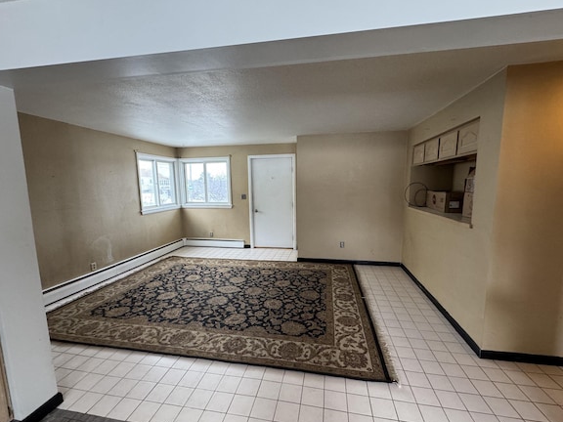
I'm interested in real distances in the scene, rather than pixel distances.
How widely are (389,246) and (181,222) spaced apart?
14.7 ft

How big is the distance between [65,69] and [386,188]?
4.01 meters

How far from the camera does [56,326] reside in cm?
249

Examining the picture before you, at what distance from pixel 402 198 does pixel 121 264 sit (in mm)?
4703

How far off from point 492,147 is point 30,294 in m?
3.36

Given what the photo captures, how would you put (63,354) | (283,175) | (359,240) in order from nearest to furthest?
(63,354) < (359,240) < (283,175)

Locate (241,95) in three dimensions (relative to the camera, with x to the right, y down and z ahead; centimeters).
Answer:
(-37, -106, 233)

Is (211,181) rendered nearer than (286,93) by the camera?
No

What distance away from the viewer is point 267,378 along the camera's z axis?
1.82m

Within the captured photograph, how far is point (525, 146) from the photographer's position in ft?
6.00

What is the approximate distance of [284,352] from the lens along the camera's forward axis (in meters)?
2.07

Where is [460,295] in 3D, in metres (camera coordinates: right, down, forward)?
(1.68, 0.80, 2.32)

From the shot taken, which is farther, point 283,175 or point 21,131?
point 283,175

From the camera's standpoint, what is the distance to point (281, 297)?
306cm

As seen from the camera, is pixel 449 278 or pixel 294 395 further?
pixel 449 278

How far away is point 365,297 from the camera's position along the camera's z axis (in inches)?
120

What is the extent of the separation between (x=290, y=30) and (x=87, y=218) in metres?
3.88

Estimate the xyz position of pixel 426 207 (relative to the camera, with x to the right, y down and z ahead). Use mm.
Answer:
(2082, -41, 3583)

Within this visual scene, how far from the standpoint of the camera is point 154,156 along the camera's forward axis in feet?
16.3

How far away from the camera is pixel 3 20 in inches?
46.8

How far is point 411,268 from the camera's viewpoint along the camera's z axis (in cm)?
365

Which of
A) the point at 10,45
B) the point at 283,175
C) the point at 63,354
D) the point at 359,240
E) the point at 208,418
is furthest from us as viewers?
the point at 283,175

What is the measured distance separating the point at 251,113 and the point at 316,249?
2.56 metres
